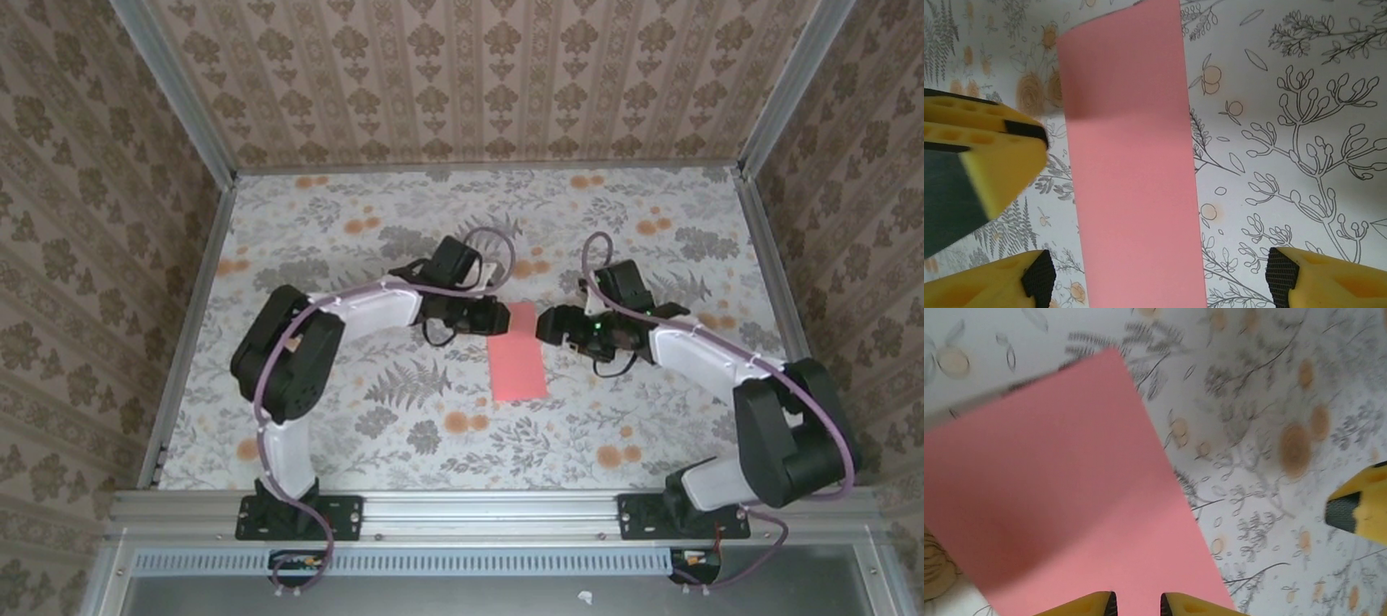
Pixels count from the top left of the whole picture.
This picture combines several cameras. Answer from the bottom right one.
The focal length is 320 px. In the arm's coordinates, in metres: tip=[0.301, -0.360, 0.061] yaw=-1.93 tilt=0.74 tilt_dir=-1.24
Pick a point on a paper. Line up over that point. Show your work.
Paper: at (1058, 499)
Where the gripper would land: (1077, 574)
Offset right in the picture: about -0.009 m
Offset up in the picture: about 0.032 m
Picture right, in the arm's axes = (cos(yaw), sin(yaw)) = (cos(-1.93), sin(-1.93)) = (-0.352, -0.936)
Picture up, in the arm's axes = (-sin(yaw), cos(yaw)) = (0.936, -0.352)
Move = offset right * picture right + offset up * picture up = -0.009 * (-0.352, -0.936) + 0.032 * (0.936, -0.352) = (0.033, -0.003) m
Goal = tip + move = (0.301, -0.360) + (0.033, -0.003) = (0.334, -0.363) m
Length of the move = sqrt(0.033^2 + (-0.003)^2) = 0.033 m
Lined up to begin with (within 0.02 m)? 0.033 >= 0.02, so no
